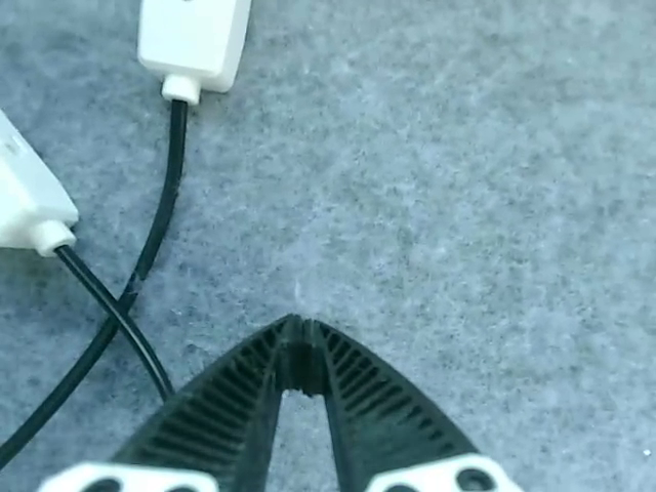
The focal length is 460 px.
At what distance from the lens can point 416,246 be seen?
6.03 inches

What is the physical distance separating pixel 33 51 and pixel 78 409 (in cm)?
12.4

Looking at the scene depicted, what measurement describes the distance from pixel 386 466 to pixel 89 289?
106 mm

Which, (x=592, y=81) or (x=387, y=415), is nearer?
(x=387, y=415)

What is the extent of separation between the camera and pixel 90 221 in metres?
0.154

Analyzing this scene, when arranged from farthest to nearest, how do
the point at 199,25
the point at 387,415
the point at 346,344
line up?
the point at 199,25 → the point at 346,344 → the point at 387,415

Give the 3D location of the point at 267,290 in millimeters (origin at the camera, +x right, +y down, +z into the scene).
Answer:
(-24, 14, 151)

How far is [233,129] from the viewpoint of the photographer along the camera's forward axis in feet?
0.521

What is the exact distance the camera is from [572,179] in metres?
0.158

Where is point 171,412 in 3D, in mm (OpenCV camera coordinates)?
(-32, 32, 89)

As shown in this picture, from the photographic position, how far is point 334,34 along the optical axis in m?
0.165

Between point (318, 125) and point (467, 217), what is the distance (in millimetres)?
60

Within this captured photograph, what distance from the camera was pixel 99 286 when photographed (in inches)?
5.53

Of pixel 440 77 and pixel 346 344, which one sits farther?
pixel 440 77

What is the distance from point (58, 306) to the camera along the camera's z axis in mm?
149

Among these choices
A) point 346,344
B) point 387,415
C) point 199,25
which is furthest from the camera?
point 199,25

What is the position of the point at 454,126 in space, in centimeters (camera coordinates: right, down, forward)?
(4.0, -4.2, 16.0)

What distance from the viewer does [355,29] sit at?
6.52 inches

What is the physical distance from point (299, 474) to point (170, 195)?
0.098 metres

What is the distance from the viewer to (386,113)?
0.160 m

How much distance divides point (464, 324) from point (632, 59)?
114 millimetres

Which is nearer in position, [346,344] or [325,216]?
[346,344]

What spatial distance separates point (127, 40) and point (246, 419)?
5.56 inches
